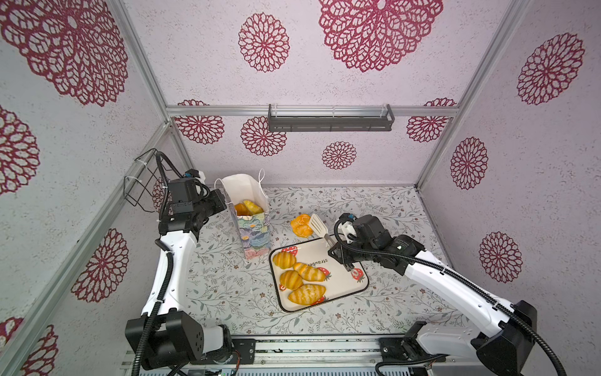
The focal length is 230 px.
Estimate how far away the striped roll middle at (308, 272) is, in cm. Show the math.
Edges: (292, 266), (325, 278)
True size ≈ 13.6 cm
Apparent size = √((325 − 292)² + (278 − 266)²) = 35 px
Distance = focal length × true size / apparent size = 230 × 13.6 / 35 = 89.4 cm
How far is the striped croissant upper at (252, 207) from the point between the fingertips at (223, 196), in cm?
17.7
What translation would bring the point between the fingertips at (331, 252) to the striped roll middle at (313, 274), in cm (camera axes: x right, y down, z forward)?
-5.1, 10.8, 12.9
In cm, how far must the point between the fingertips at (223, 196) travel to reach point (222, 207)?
10.9
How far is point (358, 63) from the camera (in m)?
0.830
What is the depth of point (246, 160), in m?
1.157
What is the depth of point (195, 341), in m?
0.451
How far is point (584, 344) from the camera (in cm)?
56.2
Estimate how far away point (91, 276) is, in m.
0.635
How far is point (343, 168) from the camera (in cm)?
121.3
